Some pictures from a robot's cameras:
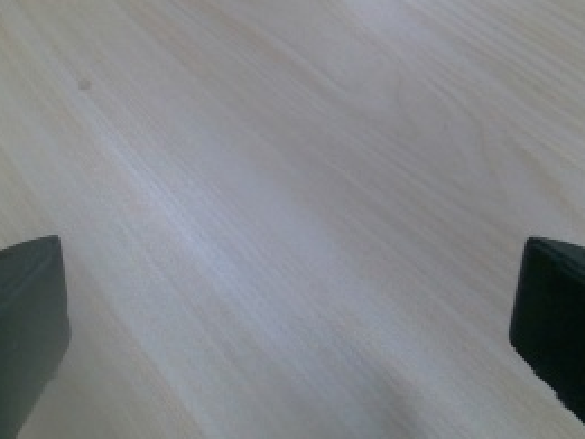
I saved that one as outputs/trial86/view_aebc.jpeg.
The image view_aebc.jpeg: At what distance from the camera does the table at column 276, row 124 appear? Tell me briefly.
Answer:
Approximately 19.1 cm.
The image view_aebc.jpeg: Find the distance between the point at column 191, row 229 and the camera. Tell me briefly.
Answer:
Looks like 16.7 cm.
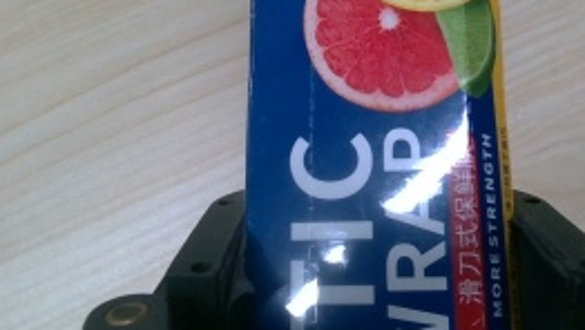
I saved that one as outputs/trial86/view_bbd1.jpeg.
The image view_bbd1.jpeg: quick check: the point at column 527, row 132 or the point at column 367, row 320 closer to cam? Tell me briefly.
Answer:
The nearer one is the point at column 367, row 320.
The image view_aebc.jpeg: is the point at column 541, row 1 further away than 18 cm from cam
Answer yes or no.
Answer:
yes
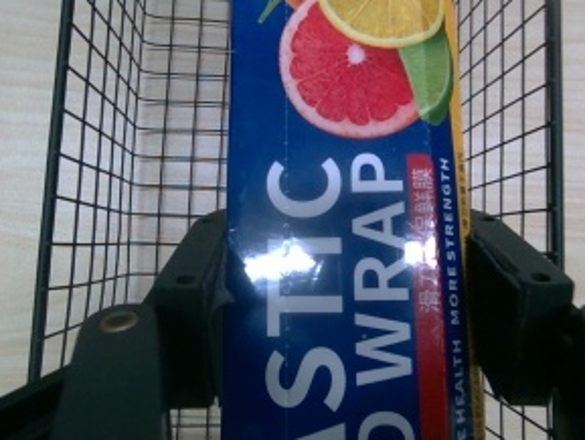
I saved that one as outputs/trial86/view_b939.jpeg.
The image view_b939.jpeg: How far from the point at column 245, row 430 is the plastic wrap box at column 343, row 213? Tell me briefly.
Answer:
Roughly 4.1 cm.
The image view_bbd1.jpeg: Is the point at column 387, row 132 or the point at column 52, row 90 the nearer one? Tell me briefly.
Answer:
The point at column 387, row 132 sits closer.
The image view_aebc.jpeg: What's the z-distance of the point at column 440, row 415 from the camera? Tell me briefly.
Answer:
14.1 cm, roughly.
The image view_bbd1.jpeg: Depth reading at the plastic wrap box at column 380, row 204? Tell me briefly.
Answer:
The camera is 8.1 cm from the plastic wrap box at column 380, row 204.
